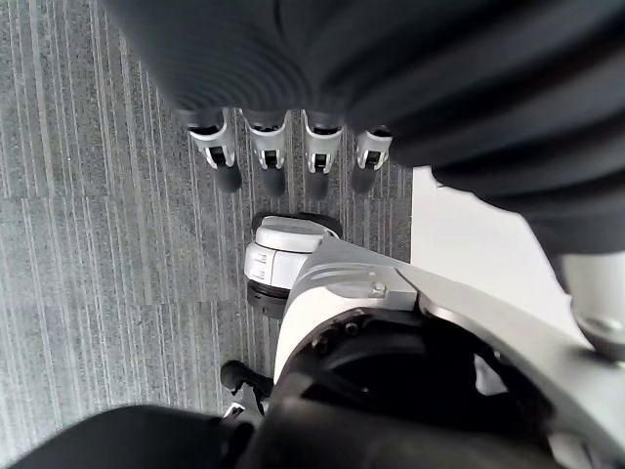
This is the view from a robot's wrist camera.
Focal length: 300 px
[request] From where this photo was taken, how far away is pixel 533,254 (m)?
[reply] That's 0.365 meters.
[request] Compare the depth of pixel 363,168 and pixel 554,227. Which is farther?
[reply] Probably pixel 363,168.
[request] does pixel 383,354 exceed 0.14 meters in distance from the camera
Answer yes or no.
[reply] no
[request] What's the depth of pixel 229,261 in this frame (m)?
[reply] I'd estimate 0.658 meters.
